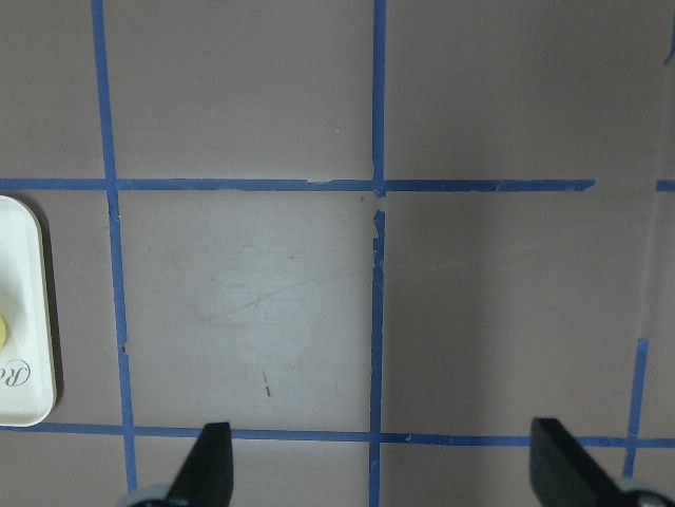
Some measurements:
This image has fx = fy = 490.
Tell me if the point at (604, 116) is nearer to the camera than 200 mm. No.
Give the depth of the point at (479, 195) relative to the camera. Measure in mm. Digits only. 427
How far does the point at (422, 226) lie from the point of view of this shot? Measure in mm. Digits only. 433
Need depth of the point at (437, 325) from the camera. Measure in mm. Digits only. 448
I need to know which is nearer the camera, the point at (541, 467) or the point at (309, 477). point at (541, 467)
